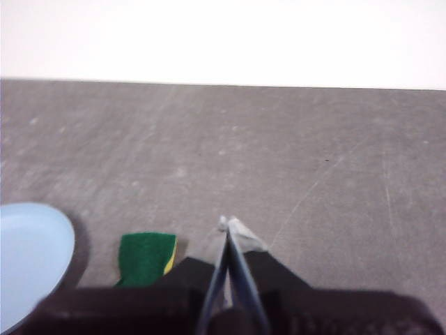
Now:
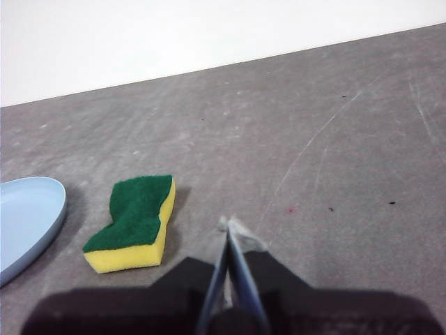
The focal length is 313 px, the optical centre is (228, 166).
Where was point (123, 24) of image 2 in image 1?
[127, 26]
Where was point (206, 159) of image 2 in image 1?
[203, 208]
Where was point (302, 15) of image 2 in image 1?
[302, 55]
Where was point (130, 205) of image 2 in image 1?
[140, 265]
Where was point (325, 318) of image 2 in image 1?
on the gripper
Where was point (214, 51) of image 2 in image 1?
[214, 70]
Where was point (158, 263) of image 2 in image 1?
hidden
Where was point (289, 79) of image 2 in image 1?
[281, 123]
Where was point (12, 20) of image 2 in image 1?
out of view
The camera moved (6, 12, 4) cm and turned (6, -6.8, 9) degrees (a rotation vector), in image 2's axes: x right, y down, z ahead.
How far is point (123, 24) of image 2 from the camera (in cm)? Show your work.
In image 1: (127, 26)
Lens distortion: small
With the camera's turn undone = (127, 26) rotated by (-6, 6.8, -9) degrees = (153, 81)
Parallax in y = 81 - 24 = 57 px
Pixels from centre = 81 - 166 = -85 px
Depth = (focal length * move down - pixels from centre * move ahead) / parallax = (313 * 12 - (-85) * 4) / 57 = (3756 - (-340)) / 57 = 4096 / 57 = 71.9 cm
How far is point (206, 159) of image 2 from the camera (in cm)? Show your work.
In image 1: (203, 208)
Lens distortion: small
With the camera's turn undone = (203, 208) rotated by (-6, 6.8, -9) degrees = (250, 242)
Parallax in y = 242 - 159 = 83 px
Pixels from centre = 242 - 166 = 76 px
Depth = (focal length * move down - pixels from centre * move ahead) / parallax = (313 * 12 - 76 * 4) / 83 = (3756 - 304) / 83 = 3452 / 83 = 41.6 cm
